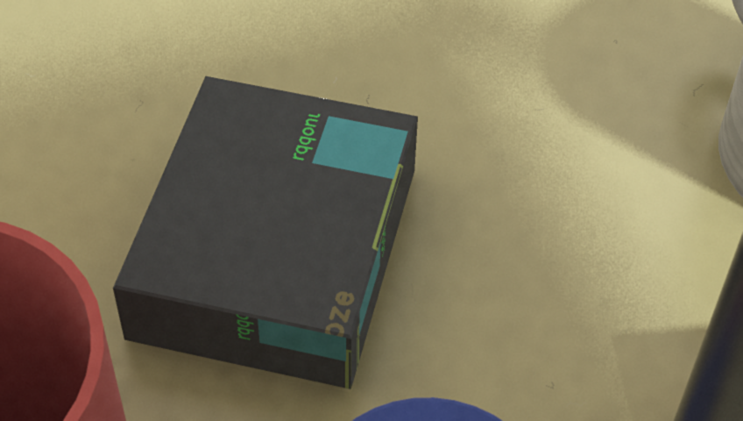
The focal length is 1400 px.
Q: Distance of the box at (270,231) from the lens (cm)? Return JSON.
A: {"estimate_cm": 44.2}
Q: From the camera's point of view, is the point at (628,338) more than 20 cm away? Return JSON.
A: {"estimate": true}
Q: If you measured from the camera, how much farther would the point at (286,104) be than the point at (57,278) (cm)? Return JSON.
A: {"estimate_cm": 12.9}
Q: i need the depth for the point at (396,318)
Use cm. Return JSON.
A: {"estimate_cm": 46.0}
